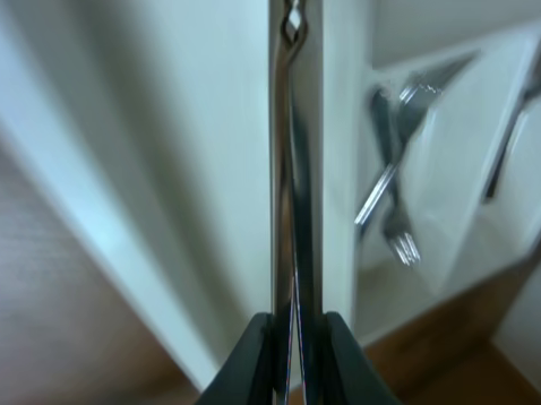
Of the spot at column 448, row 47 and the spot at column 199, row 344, the spot at column 448, row 47 is higher.
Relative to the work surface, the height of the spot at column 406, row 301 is 3.7 cm.
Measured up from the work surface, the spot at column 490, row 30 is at 4.2 cm.
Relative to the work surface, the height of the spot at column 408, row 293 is 3.2 cm.
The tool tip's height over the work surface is 11.7 cm.
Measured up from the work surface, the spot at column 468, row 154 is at 3.0 cm.
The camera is 15.9 cm above the work surface.
